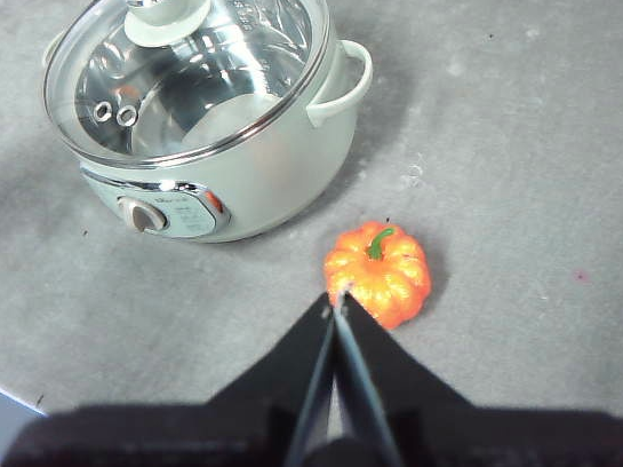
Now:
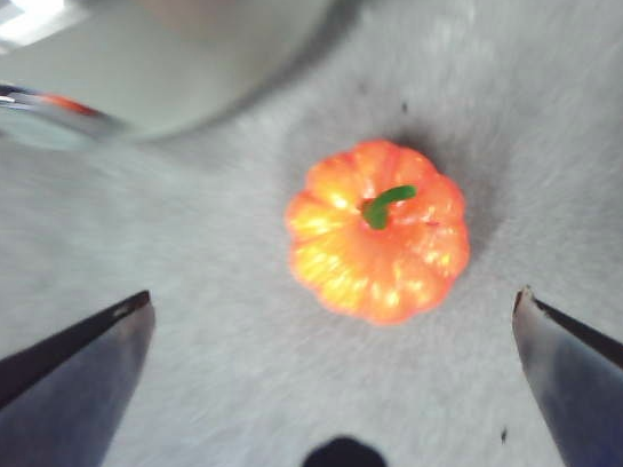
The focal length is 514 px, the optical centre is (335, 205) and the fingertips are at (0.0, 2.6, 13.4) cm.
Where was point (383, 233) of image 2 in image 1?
[379, 261]
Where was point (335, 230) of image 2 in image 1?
[352, 262]
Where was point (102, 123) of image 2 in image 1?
[225, 216]
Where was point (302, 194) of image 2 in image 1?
[333, 250]
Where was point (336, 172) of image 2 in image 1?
[352, 235]
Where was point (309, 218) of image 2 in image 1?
[337, 259]
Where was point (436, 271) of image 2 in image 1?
[410, 281]
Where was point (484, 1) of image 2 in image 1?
[427, 165]
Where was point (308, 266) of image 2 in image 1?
[337, 283]
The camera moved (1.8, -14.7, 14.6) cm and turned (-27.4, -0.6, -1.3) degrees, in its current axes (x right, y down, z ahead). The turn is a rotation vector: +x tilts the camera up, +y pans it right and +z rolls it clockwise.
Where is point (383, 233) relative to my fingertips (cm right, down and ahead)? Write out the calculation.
Match in image 1: (379, 261)
Lens distortion: small
Without the rotation = (379, 261) rotated by (27.4, 0.6, 1.3) degrees = (389, 7)
Shift in y = 7 - 233 = -226 px
Pixels from centre = 7 - 205 = -198 px
Depth = (focal length × move down - pixels from centre × move ahead) / shift = (514 × (-14.7) - (-198) × 14.6) / (-226) = (-7555.8 - (-2890.8)) / (-226) = -4665 / (-226) = 20.6 cm
Right of the camera = (x - centre x) × depth / focal length = (383 - 335) × 20.6 / 514 = 1.9 cm
Down from the camera = (y - centre y) × depth / focal length = (233 - 205) × 20.6 / 514 = 1.1 cm
Offset = (right, down, depth) - fingertips = (1.9, 1.1, 20.6) - (0.0, 2.6, 13.4) = (1.9, -1.5, 7.2) cm
Between the fingers? no
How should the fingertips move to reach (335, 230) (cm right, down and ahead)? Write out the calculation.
Match in image 1: (352, 262)
Lens distortion: small
Without the rotation = (352, 262) rotated by (27.4, 0.6, 1.3) degrees = (360, 7)
Shift in y = 7 - 230 = -223 px
Pixels from centre = 7 - 205 = -198 px
Depth = (focal length × move down - pixels from centre × move ahead) / shift = (514 × (-14.7) - (-198) × 14.6) / (-223) = (-7555.8 - (-2890.8)) / (-223) = -4665 / (-223) = 20.9 cm
Right of the camera = (x - centre x) × depth / focal length = (335 - 335) × 20.9 / 514 = 0.0 cm
Down from the camera = (y - centre y) × depth / focal length = (230 - 205) × 20.9 / 514 = 1.0 cm
Offset = (right, down, depth) - fingertips = (0.0, 1.0, 20.9) - (0.0, 2.6, 13.4) = (0.0, -1.6, 7.5) cm
Between the fingers? no
